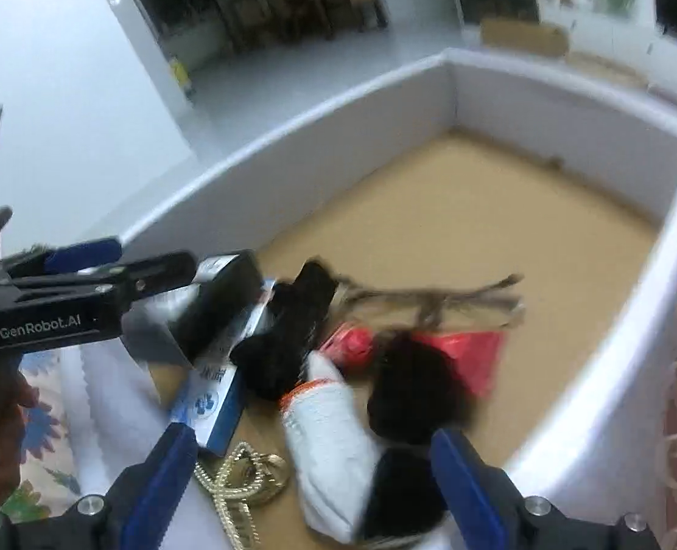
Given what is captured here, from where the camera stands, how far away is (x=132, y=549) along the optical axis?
0.054m

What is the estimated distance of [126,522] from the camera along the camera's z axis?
2.29 inches

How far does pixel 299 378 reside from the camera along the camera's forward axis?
26.3 centimetres

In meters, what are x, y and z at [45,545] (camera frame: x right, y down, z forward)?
(-0.060, 0.054, 0.042)

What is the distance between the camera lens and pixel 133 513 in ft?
0.202

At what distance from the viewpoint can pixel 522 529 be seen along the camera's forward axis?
6.2cm

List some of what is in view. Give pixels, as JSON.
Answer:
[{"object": "white tube", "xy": [335, 448]}, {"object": "chain", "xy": [243, 485]}]

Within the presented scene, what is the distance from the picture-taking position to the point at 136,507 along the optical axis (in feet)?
0.209

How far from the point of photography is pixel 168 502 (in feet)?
0.253

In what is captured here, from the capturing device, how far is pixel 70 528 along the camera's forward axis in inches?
1.93
